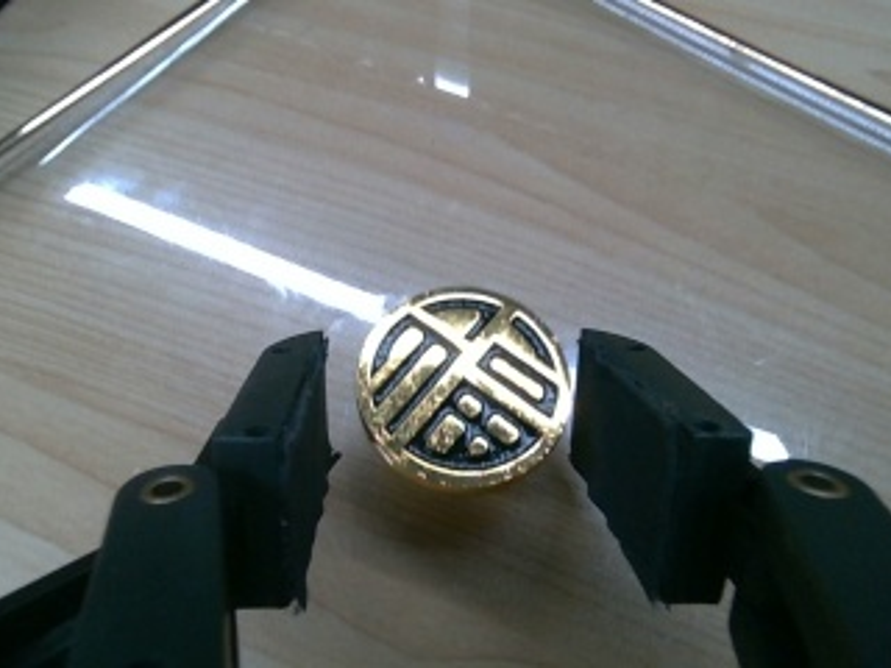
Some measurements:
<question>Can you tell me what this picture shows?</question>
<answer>A round gold-and-black object with a raised, character-like design sits between two black gripper fingers on a shiny, clear surface over light wood grain.</answer>
<question>How wide must the gripper open to fit around the round black-and-gold token @ (460, 385)?</question>
<answer>approximately 3.0 centimeters</answer>
